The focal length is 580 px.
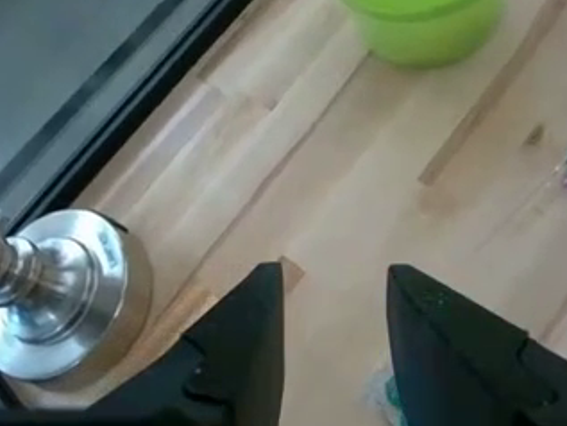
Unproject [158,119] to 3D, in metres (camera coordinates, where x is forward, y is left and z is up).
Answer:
(0.496, 0.108, 0.081)

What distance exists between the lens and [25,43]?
1995 mm

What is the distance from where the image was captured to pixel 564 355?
0.326 meters

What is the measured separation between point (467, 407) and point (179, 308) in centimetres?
36.1

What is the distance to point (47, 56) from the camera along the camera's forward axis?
1.932 m

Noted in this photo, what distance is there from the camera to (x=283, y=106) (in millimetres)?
457

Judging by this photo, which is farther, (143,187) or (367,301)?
(143,187)

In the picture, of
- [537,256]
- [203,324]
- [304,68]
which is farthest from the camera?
[304,68]

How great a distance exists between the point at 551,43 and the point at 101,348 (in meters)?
0.378

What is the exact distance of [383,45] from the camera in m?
0.414

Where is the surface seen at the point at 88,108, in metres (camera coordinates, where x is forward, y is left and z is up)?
(1.764, 0.598, 0.322)

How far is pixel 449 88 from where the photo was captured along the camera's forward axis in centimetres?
41.6

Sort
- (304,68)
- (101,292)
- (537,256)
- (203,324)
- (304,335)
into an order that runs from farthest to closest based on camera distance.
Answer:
(304,68) > (101,292) > (304,335) > (537,256) > (203,324)

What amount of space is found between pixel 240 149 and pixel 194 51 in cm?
11.2

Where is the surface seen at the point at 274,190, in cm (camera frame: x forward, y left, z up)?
(42.9, 0.7, 1.7)

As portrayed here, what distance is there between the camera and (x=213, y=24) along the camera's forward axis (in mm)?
503

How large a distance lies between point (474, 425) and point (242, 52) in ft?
1.503

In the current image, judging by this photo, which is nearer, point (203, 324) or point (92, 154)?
point (203, 324)

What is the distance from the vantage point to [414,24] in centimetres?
36.9

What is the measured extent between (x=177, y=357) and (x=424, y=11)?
0.333 m

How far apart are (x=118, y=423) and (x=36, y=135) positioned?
193.2 centimetres

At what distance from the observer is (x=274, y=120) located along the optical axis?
1.492 feet

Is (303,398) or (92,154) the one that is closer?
(303,398)
